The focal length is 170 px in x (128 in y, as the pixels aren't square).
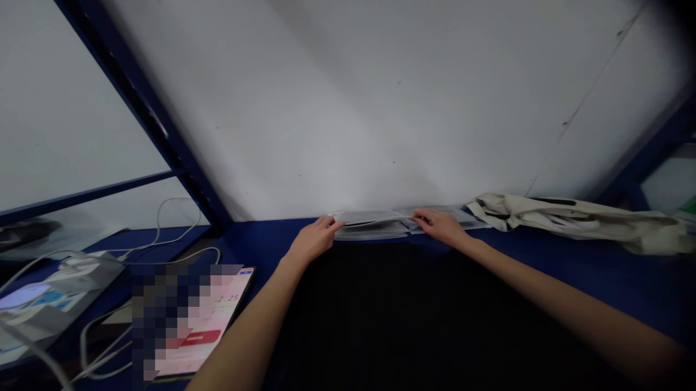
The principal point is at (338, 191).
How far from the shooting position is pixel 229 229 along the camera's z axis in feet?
1.656

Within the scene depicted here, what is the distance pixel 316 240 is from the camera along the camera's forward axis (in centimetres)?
29.4

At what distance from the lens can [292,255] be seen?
286 mm

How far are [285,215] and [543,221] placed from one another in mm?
633

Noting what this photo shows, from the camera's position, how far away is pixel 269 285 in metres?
0.242

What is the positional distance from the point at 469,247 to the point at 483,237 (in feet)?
0.561

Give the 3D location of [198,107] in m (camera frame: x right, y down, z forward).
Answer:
(-0.292, -0.231, 0.348)

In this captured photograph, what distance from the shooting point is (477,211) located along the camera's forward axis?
469 millimetres

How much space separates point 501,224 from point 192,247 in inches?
30.32

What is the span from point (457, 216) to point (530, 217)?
0.134 meters

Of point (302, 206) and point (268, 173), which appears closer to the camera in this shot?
point (268, 173)

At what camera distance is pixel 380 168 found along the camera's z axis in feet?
1.442

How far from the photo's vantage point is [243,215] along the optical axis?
51.6cm

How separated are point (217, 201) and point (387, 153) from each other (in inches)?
19.66

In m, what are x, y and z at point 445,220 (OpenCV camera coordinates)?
(0.203, 0.073, 0.319)

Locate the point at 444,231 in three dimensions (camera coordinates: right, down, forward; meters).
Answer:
(0.200, 0.099, 0.315)

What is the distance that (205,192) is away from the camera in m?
0.452

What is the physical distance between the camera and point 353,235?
406mm

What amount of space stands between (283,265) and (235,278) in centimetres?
11.0
